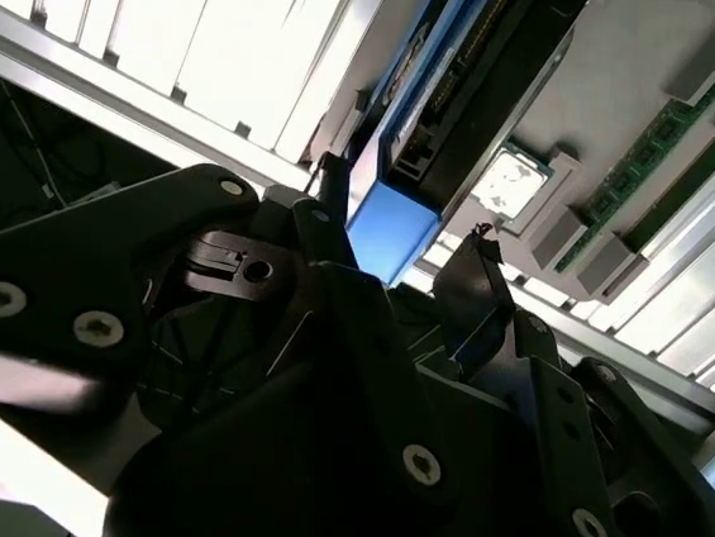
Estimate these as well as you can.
Work out how far the surface at (110, 242) is from the camera's viewpoint. I need it in millimeters.
around 78 mm
What's the camera depth reading for the surface at (476, 189) in millimeters?
around 277 mm
what is the distance from camera to the surface at (690, 143) minus the distance to the surface at (468, 158)
I need it in millimeters.
around 141 mm
How far do you reckon the surface at (476, 189) is from the surface at (690, 143) in millimeters?
around 119 mm
Compute the norm of the vector from the surface at (506, 253) to the surface at (36, 391). I need it in millimeters.
around 281 mm
whether the surface at (36, 391) is farther from the viewer than the surface at (668, 185)
Return a boolean.
false
